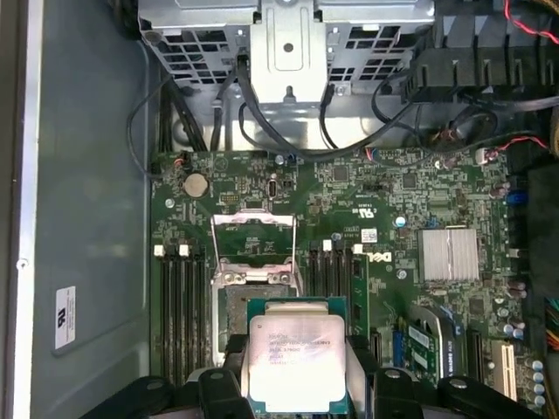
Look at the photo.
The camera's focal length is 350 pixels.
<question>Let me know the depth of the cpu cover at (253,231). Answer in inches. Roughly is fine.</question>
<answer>The camera is 12 inches from the cpu cover at (253,231).</answer>
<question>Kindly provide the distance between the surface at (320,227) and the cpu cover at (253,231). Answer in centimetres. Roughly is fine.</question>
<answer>Approximately 6 centimetres.</answer>
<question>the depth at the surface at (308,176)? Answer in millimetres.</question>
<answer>Maybe 296 millimetres.</answer>
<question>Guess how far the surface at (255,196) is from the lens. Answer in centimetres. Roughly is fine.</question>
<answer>The camera is 30 centimetres from the surface at (255,196).</answer>
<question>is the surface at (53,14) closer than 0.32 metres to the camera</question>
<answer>yes</answer>
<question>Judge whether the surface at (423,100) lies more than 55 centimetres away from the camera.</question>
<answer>no</answer>
